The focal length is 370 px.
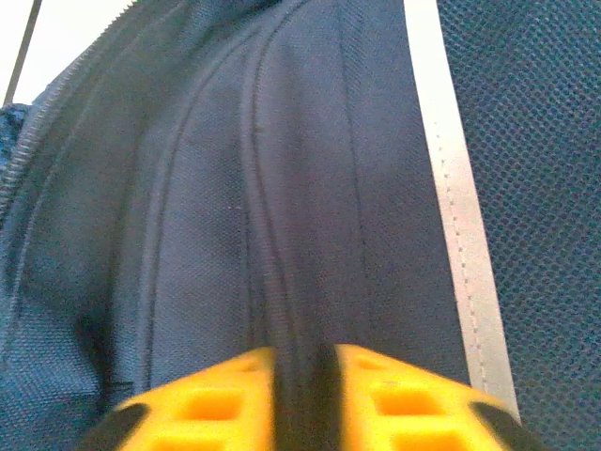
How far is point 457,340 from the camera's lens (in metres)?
0.093

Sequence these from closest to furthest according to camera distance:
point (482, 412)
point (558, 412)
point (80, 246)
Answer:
point (482, 412) → point (558, 412) → point (80, 246)

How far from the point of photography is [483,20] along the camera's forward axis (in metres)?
0.100

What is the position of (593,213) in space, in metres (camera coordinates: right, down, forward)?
(0.074, -0.004, 0.092)

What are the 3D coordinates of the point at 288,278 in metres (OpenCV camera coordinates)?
(-0.003, 0.012, 0.090)

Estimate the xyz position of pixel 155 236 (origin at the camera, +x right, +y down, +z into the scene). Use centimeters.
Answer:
(-4.0, 0.2, 10.3)

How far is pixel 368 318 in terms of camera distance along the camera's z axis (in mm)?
98

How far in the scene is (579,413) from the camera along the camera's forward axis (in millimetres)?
85

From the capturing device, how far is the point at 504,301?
92mm

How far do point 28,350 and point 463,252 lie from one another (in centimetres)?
12.5

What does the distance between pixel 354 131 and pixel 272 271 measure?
45mm

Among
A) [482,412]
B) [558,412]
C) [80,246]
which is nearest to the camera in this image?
[482,412]

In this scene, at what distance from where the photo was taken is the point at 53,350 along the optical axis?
109 mm

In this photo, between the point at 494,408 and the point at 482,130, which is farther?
the point at 482,130

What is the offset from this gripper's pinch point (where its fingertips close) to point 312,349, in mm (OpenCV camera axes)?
(1, -6, -5)

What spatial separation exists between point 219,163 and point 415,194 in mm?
55

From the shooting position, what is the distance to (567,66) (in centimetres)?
9.8

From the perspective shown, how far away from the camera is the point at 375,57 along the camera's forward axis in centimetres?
10.3

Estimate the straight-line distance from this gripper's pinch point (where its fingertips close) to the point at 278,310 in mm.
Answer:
18

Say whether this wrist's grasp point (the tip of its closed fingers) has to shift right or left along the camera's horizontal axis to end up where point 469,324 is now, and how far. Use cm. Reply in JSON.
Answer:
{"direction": "right", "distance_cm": 4.0}

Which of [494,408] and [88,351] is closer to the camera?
[494,408]

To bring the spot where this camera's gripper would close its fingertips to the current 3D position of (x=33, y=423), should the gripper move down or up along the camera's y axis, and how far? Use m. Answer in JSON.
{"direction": "down", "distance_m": 0.024}

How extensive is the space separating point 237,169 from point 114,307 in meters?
0.060

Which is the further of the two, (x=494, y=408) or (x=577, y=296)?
(x=577, y=296)

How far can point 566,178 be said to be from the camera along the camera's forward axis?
94 millimetres

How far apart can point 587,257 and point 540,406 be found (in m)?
0.038

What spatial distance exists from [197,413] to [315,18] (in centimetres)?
10.2
